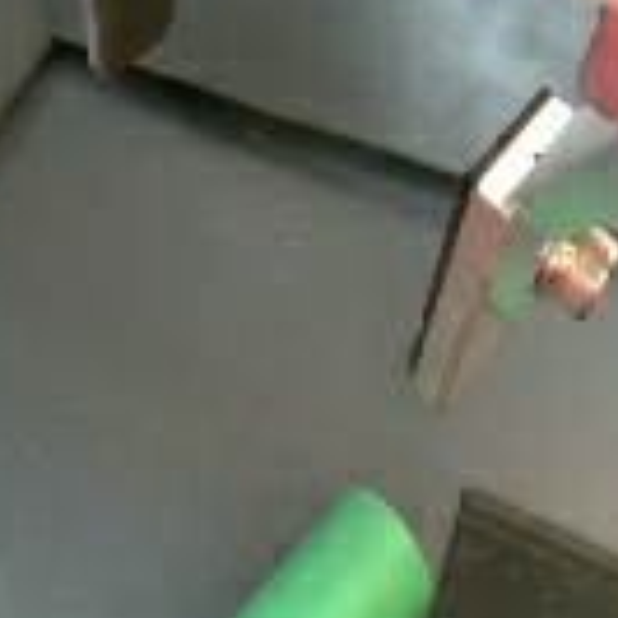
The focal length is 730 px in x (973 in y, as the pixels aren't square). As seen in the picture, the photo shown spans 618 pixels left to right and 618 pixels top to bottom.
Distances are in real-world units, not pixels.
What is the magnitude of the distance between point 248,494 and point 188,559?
0.081 feet

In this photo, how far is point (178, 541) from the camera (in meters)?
0.21

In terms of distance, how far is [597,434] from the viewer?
0.815ft

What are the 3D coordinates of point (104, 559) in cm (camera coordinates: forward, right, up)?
(20.9, -6.1, -5.6)

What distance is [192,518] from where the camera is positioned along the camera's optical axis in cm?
21.9

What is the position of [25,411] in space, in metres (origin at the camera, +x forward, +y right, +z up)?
(0.231, -0.094, -0.025)

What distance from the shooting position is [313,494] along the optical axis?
8.95 inches

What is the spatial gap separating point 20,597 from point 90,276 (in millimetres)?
94

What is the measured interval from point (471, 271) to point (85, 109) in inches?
9.05

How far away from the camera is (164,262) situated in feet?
0.88

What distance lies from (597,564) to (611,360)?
0.09 meters

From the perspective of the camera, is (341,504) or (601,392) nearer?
(341,504)

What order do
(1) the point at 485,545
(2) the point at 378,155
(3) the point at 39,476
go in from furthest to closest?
(2) the point at 378,155 → (3) the point at 39,476 → (1) the point at 485,545

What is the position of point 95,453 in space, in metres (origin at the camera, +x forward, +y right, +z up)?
(0.226, -0.068, -0.035)

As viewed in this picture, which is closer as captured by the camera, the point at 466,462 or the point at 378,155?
the point at 466,462

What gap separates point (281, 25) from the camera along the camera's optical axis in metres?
0.30

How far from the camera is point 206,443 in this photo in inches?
9.14

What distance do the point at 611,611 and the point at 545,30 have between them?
167 mm

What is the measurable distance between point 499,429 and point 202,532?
0.330 ft

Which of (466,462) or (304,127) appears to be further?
(304,127)

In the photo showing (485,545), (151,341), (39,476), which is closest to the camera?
(485,545)

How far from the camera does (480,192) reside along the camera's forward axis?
0.381ft

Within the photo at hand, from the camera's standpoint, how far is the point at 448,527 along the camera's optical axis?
226 mm
